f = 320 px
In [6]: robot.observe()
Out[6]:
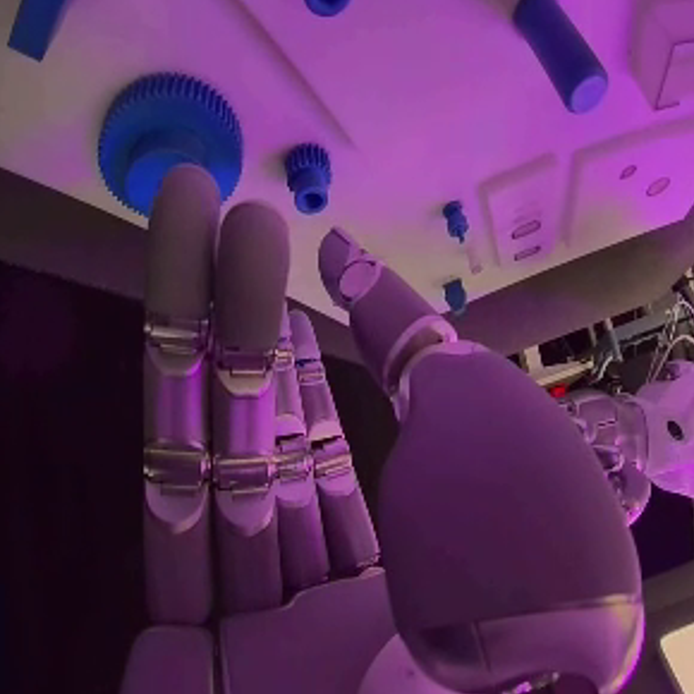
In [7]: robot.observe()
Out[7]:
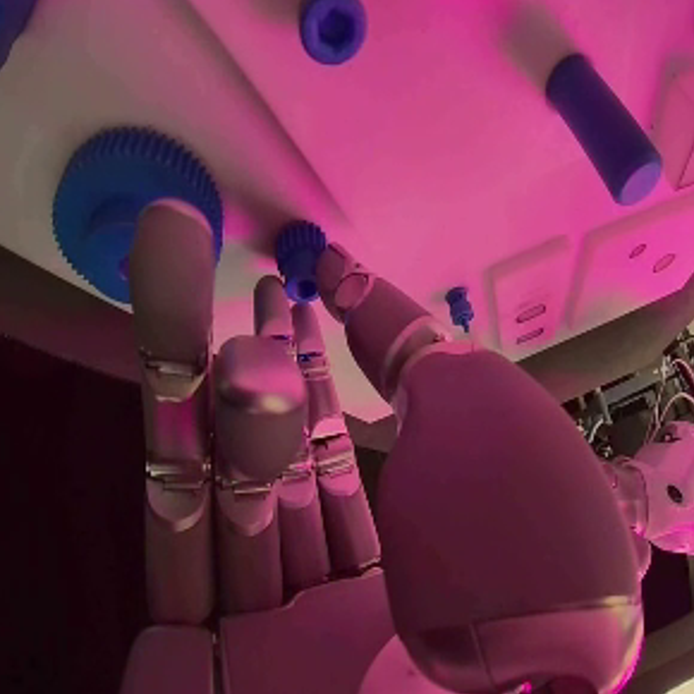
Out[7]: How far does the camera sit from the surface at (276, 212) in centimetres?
12.2 cm
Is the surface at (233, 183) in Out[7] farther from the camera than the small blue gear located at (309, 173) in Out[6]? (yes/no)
no
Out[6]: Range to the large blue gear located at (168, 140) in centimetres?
10.3 cm
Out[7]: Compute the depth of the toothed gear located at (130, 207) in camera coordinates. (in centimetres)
8.5 cm
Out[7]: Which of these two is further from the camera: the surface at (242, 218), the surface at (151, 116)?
the surface at (242, 218)
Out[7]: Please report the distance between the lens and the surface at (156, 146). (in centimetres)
8.3 cm
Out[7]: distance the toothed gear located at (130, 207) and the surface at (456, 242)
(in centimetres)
13.8 cm
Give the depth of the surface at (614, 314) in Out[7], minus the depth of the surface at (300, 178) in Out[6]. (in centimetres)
10.6 cm
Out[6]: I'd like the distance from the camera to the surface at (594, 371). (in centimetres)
126.6 cm
